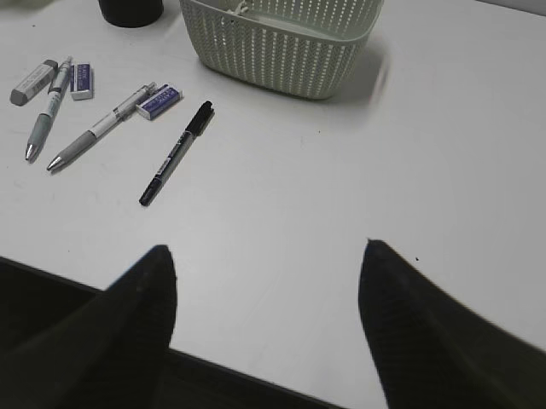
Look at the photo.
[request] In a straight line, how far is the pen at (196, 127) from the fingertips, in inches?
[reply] ~12.7 inches
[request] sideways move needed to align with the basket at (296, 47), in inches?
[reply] 1.2 inches to the right
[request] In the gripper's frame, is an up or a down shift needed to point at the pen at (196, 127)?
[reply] down
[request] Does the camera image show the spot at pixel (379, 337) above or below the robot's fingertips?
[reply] below
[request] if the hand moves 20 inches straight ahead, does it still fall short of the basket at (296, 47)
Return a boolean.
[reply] false
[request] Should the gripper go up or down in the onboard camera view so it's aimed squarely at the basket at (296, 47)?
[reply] up
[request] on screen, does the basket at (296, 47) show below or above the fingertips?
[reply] above
